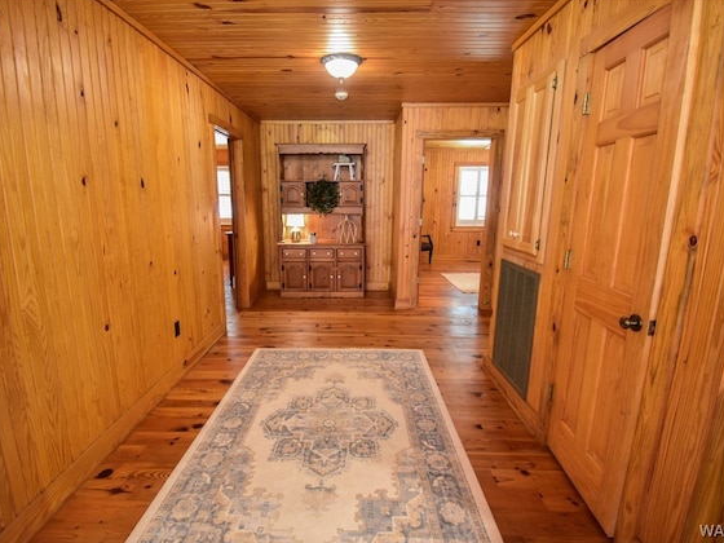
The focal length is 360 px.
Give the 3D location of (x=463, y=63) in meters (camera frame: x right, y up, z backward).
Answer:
(0.85, 1.77, -3.07)

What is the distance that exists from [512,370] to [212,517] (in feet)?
6.90

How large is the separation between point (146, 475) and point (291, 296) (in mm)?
3536

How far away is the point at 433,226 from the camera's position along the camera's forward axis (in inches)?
338

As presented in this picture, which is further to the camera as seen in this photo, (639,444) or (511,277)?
(511,277)

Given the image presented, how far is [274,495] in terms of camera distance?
1.73m

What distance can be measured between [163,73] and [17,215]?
5.64 ft

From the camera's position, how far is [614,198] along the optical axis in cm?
166

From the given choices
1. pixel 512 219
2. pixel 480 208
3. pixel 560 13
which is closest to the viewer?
pixel 560 13

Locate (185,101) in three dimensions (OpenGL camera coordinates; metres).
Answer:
(-1.51, 1.45, -2.95)

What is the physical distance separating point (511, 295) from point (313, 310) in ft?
8.86

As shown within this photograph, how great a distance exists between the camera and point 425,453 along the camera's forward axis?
207 cm

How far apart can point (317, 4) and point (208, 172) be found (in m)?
1.95

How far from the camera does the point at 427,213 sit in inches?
337

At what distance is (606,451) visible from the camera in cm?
166

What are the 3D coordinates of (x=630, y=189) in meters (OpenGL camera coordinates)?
(1.14, 0.35, -1.57)

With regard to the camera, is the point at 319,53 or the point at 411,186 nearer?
the point at 319,53

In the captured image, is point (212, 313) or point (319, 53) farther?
point (212, 313)

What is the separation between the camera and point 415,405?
8.38 feet

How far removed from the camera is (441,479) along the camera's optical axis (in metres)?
1.88

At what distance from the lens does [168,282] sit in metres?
2.70

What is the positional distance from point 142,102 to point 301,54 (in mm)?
1237

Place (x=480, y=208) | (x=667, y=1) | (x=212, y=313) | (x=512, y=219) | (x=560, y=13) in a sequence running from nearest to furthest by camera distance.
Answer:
(x=667, y=1)
(x=560, y=13)
(x=512, y=219)
(x=212, y=313)
(x=480, y=208)
